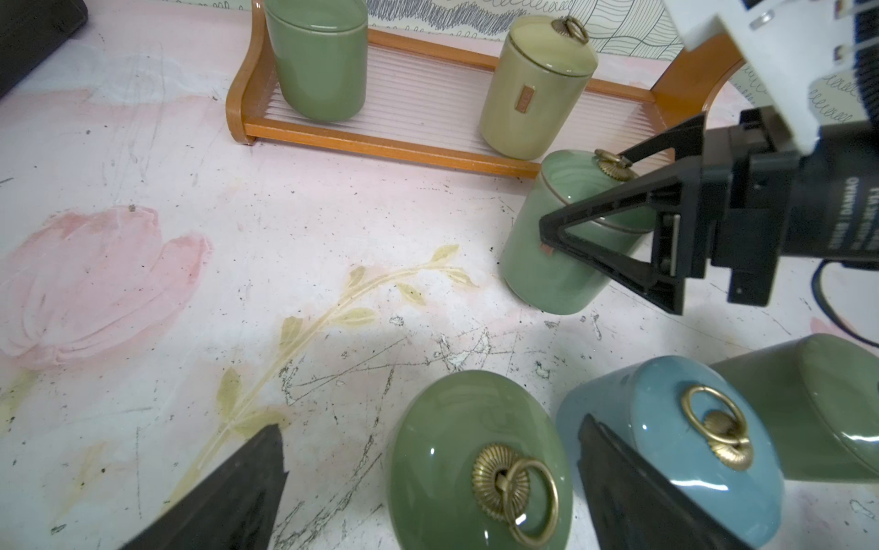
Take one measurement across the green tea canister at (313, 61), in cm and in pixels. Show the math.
Actual span ≈ 7.0 cm
Edges: (274, 61), (366, 61)
Span in the image = 366 - 274 = 92 px
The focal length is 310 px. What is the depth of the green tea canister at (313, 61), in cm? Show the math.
Distance from the camera = focal length × actual span / span in the image = 310 × 7.0 / 92 = 23.6 cm
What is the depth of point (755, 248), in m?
0.128
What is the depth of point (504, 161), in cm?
29.2
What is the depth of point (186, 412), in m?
0.172
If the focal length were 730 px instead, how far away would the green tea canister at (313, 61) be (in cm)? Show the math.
Distance from the camera = focal length × actual span / span in the image = 730 × 7.0 / 92 = 55.5 cm
